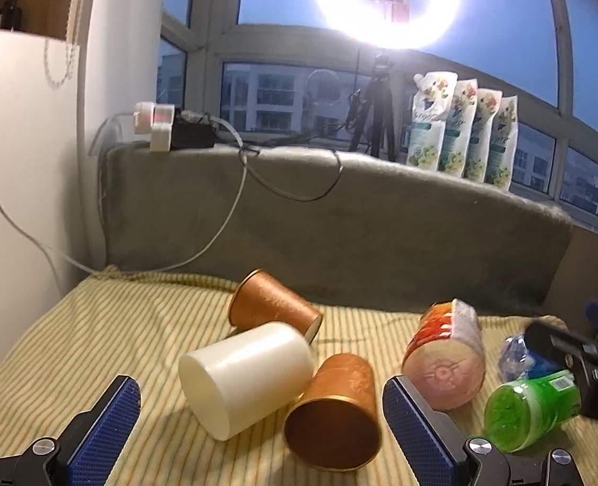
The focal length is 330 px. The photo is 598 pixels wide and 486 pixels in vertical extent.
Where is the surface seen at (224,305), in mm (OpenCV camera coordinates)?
(-96, 80, 407)

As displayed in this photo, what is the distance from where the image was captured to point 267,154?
446 millimetres

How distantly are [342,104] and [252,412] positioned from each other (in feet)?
3.958

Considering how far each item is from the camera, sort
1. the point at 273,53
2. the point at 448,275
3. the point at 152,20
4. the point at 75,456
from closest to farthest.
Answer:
the point at 75,456 < the point at 448,275 < the point at 152,20 < the point at 273,53

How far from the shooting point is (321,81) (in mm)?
1149

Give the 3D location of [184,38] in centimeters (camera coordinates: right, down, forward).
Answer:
(-33.8, -67.6, 85.5)

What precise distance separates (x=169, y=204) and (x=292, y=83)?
2.976ft

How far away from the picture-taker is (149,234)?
0.471 metres

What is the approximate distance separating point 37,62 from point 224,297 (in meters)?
0.444

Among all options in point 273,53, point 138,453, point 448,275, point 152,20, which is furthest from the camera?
point 273,53

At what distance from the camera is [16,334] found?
0.301 meters

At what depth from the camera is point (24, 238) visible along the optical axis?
1.068 ft

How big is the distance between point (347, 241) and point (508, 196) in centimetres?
29.9

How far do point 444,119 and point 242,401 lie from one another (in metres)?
0.628

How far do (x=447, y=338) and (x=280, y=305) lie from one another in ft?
0.545

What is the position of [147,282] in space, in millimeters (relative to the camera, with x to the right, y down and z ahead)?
(-228, 56, 452)

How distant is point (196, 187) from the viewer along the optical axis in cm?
45.1

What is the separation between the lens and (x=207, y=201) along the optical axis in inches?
17.96

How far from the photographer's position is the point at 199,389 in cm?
21.6

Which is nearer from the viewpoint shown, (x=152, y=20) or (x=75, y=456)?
(x=75, y=456)

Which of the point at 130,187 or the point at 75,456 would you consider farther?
the point at 130,187

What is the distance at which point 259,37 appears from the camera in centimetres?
105.1

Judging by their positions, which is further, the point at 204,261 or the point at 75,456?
the point at 204,261
